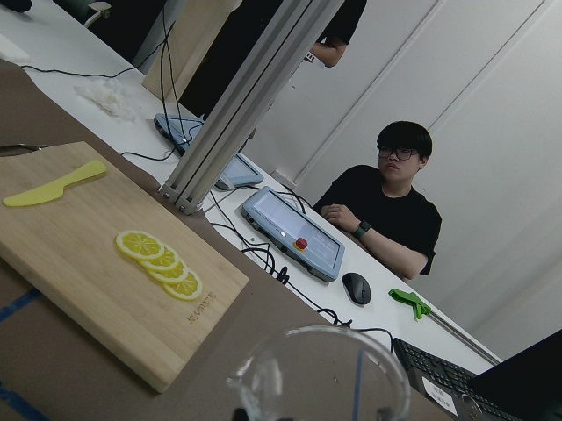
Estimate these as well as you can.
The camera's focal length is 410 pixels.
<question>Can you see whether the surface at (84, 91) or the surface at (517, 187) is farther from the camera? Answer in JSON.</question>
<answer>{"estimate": "surface at (517, 187)"}</answer>
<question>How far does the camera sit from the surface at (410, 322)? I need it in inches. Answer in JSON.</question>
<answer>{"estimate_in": 45.0}</answer>
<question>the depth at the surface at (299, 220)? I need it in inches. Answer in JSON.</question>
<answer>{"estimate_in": 44.6}</answer>
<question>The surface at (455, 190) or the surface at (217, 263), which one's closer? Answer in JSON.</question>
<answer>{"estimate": "surface at (217, 263)"}</answer>
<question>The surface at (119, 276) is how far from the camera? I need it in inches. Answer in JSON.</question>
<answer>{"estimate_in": 17.9}</answer>
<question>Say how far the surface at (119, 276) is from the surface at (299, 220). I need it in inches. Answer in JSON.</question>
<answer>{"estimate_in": 28.2}</answer>
